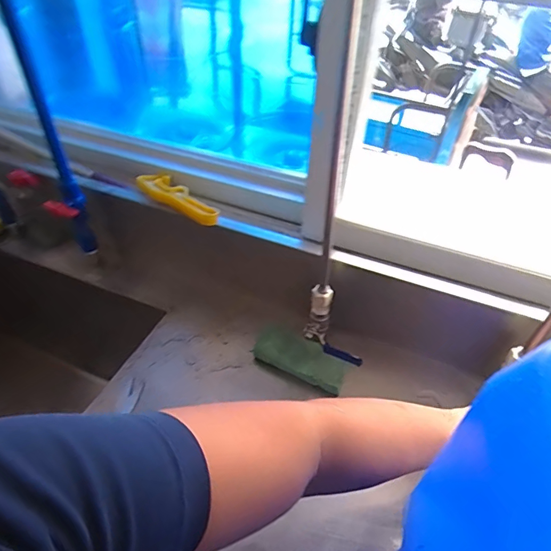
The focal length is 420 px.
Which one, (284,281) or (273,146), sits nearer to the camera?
(284,281)

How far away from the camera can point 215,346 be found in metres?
0.693

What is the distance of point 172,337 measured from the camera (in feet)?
2.321

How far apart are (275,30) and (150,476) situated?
3.031 ft

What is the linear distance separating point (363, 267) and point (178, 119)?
0.684 metres

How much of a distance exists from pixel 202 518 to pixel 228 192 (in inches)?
23.57

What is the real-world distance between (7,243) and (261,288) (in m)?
0.515

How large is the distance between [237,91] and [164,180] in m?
0.271

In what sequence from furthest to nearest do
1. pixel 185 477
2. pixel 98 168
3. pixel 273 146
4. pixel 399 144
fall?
pixel 399 144 > pixel 273 146 > pixel 98 168 > pixel 185 477

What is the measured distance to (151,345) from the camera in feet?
2.266

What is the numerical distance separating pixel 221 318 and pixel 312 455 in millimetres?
485

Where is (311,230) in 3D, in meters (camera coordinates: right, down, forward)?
(0.059, -0.074, 0.698)

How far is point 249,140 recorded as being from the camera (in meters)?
0.935

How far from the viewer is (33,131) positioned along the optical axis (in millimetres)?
885

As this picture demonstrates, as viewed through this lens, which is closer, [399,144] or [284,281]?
[284,281]

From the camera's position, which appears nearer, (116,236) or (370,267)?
(370,267)

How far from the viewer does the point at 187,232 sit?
754mm

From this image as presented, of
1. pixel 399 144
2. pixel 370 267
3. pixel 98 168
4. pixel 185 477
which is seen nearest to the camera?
pixel 185 477

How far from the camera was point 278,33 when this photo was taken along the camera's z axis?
3.010 feet

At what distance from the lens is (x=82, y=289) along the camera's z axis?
845mm

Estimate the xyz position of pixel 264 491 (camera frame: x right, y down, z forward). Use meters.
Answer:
(-0.008, 0.147, 0.289)

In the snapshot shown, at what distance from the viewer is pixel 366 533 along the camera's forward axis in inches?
19.92

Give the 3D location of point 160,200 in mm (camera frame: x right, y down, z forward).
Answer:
(-199, -130, 734)
